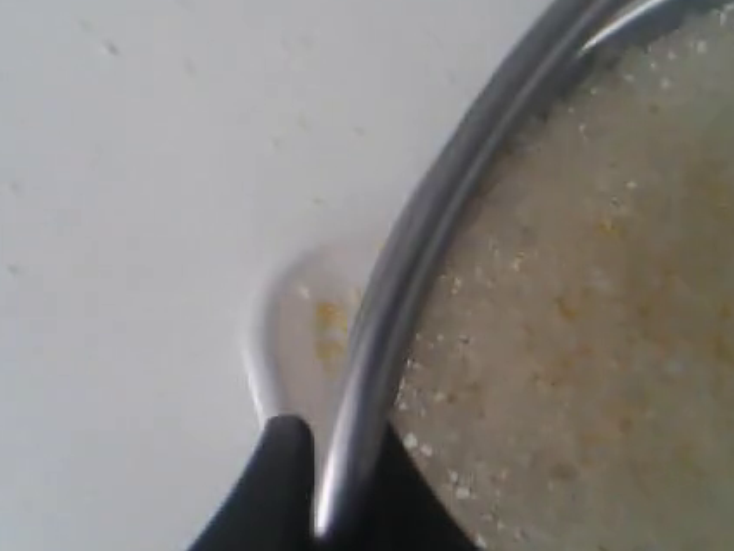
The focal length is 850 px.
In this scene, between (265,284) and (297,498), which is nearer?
(297,498)

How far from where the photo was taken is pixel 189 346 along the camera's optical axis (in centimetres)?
24.2

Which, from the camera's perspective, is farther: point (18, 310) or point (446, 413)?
point (18, 310)

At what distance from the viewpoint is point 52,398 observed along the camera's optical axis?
0.778 ft

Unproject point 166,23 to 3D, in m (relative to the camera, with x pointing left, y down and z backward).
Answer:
(0.062, -0.078, -0.258)

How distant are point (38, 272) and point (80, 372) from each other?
0.104ft

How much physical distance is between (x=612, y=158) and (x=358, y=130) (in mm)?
121

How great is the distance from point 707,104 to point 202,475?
0.529ft

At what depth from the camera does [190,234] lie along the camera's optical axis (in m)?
0.248

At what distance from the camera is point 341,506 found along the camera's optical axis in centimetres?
9.4

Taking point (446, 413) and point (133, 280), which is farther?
point (133, 280)

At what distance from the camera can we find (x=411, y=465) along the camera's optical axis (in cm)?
10.2

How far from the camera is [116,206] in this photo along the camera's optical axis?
0.812ft

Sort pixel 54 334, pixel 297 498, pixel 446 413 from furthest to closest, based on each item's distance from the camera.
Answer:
1. pixel 54 334
2. pixel 446 413
3. pixel 297 498

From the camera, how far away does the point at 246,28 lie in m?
0.260

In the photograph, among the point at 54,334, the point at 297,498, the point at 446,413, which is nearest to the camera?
the point at 297,498

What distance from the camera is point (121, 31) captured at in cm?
25.6

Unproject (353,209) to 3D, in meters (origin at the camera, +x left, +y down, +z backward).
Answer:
(0.004, -0.019, -0.247)

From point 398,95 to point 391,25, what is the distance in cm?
2.3

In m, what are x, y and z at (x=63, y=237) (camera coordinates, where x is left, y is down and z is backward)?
(0.089, -0.011, -0.245)

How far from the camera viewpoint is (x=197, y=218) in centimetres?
24.8

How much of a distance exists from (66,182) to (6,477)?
0.281 feet

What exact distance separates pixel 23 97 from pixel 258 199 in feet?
0.255
